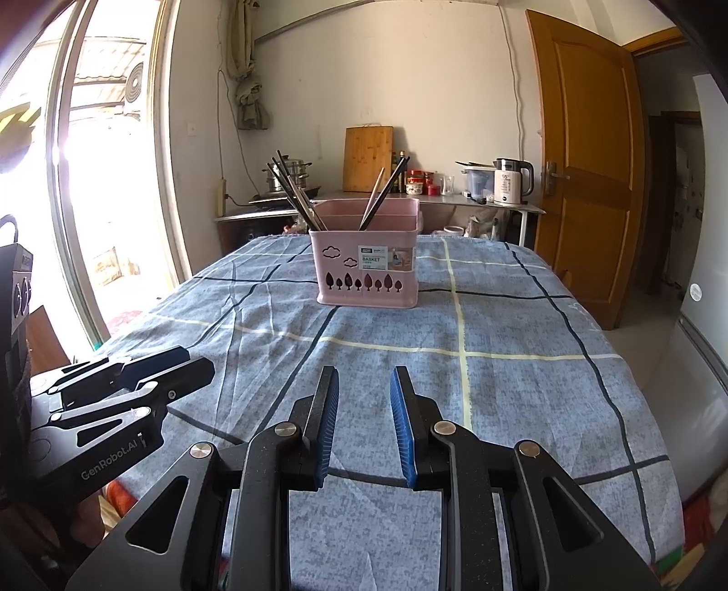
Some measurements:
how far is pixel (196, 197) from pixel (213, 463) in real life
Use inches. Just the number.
66.9

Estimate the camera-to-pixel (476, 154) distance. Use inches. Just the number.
57.0

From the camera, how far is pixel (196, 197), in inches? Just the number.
52.3

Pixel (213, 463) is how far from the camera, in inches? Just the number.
2.4

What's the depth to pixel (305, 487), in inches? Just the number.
2.5

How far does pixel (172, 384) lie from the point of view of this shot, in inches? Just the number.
5.0

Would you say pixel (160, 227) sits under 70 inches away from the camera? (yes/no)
yes

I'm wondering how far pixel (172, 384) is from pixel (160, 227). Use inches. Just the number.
62.8

